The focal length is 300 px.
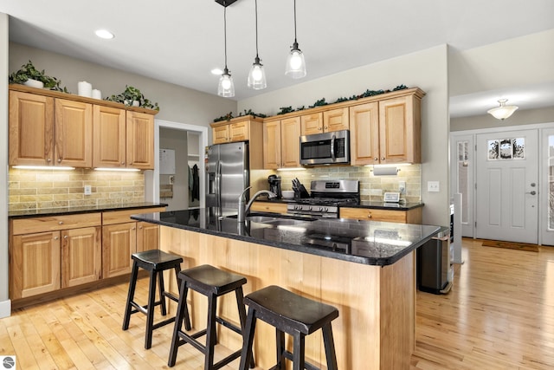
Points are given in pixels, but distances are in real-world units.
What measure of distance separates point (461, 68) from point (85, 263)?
500 centimetres

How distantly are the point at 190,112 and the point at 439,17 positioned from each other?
145 inches

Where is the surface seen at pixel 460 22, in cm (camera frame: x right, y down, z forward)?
(182, -162, 301)

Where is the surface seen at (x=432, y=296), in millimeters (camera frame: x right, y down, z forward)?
(1652, 1187, 3213)

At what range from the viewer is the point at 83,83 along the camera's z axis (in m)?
3.56

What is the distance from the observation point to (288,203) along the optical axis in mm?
4195

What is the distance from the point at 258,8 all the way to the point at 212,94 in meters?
2.79

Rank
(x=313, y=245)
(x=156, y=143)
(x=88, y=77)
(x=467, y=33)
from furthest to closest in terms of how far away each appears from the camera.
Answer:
(x=156, y=143)
(x=88, y=77)
(x=467, y=33)
(x=313, y=245)

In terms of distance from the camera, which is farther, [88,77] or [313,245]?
[88,77]

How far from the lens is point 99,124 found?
3629mm

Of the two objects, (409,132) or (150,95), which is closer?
(409,132)

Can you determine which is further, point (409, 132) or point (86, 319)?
point (409, 132)

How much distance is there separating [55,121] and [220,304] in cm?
273

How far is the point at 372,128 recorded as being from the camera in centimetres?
375

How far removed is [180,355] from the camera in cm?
214

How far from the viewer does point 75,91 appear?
3.76m

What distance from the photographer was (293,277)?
70.0 inches

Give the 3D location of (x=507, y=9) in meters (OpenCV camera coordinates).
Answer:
(2.15, -1.63, 2.81)

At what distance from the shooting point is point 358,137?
388 centimetres

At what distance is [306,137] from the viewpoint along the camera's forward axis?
439 centimetres

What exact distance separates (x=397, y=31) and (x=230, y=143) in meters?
2.82

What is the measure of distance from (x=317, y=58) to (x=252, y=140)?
1.60 meters

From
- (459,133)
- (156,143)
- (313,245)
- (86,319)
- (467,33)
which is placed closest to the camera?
(313,245)
